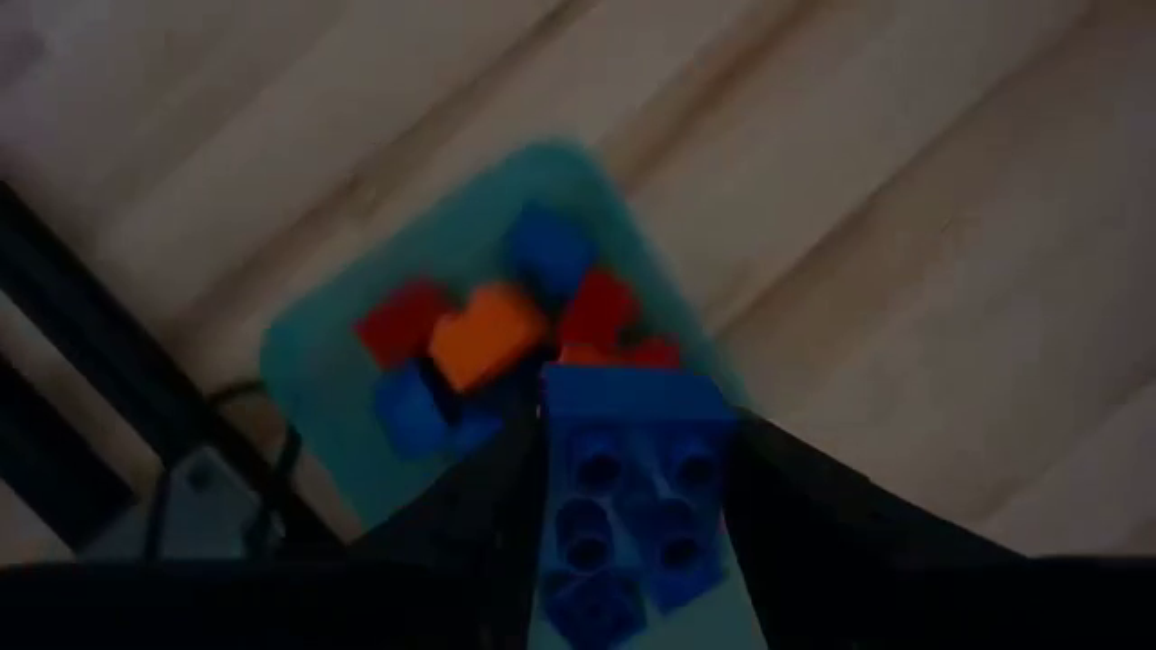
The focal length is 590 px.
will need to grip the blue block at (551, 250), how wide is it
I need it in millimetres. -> about 31 millimetres
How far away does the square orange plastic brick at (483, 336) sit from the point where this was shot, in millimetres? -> about 196 millimetres
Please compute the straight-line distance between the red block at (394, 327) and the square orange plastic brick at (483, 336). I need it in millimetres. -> about 43 millimetres
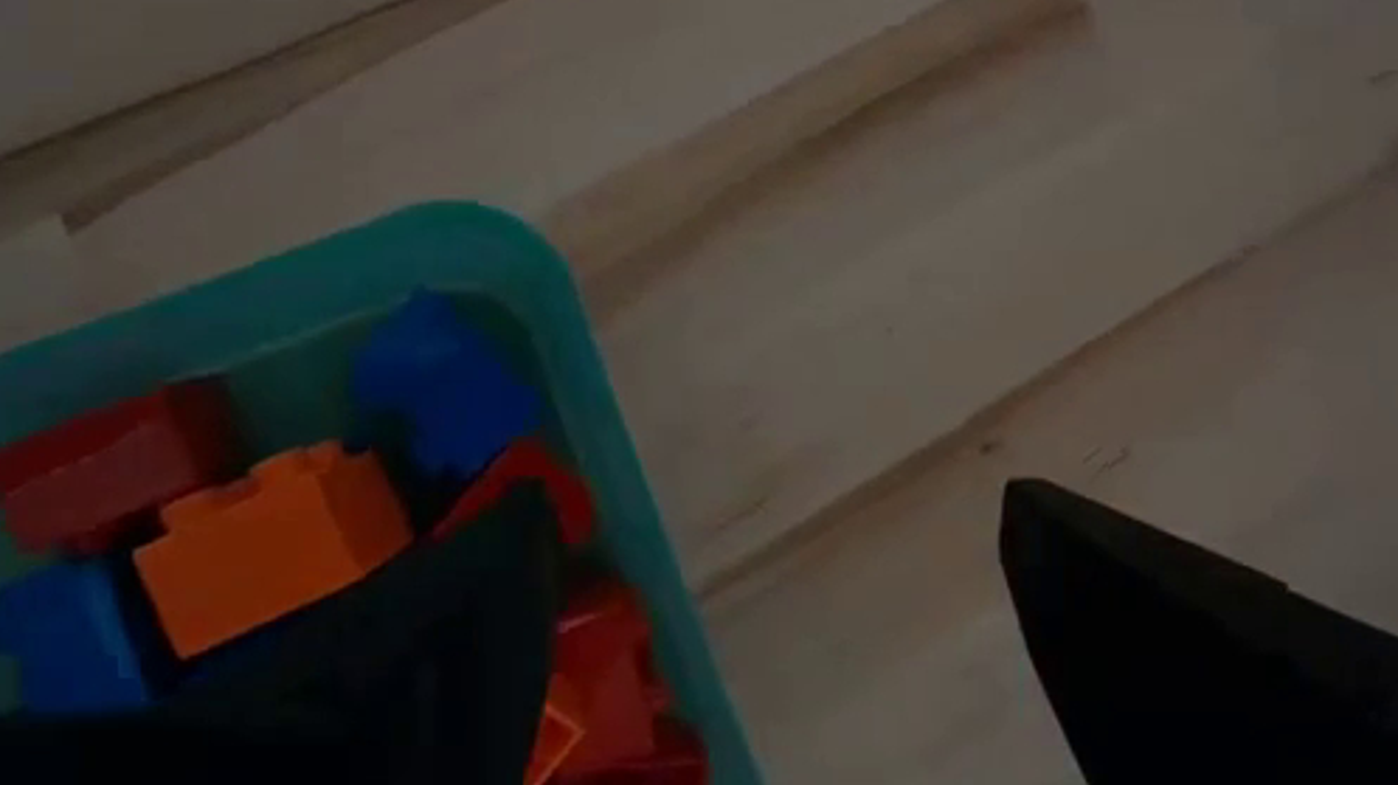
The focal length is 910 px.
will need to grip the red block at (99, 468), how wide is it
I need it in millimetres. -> about 20 millimetres
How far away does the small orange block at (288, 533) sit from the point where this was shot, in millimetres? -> about 144 millimetres
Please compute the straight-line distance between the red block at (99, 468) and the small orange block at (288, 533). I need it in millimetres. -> about 43 millimetres
